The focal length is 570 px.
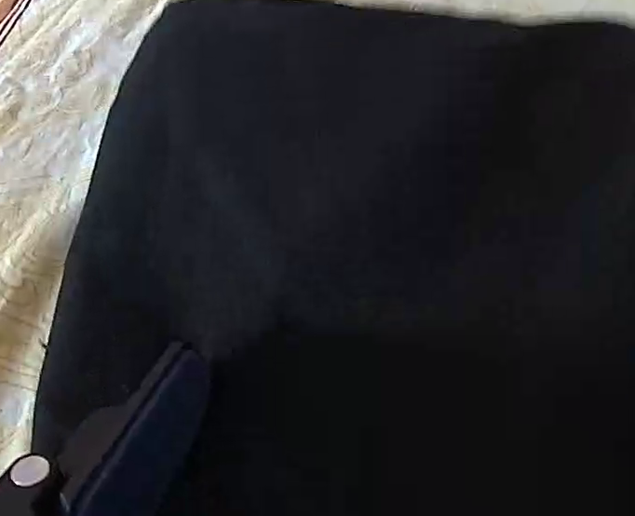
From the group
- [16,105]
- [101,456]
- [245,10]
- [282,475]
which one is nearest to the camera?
[101,456]

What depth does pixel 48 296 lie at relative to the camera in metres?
0.163

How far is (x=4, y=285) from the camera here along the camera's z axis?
164 millimetres

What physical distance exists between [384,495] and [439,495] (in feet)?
0.035

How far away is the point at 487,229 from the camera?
0.457 feet

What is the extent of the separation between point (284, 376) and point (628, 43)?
16.8 cm

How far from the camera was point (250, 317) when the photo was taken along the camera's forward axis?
13.2 centimetres

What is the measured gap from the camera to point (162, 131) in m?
0.168

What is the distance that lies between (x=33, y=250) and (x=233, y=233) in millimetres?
79

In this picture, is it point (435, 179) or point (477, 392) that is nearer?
point (477, 392)

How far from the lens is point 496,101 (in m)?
0.161

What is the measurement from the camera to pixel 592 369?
0.379 ft

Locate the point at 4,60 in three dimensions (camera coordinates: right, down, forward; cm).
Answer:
(-17.7, -9.9, 26.7)

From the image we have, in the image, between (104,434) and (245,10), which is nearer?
(104,434)

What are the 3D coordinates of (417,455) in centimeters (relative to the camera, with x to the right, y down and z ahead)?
(1.9, 4.0, 11.0)

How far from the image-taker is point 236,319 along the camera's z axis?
132mm

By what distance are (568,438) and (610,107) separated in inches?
4.27
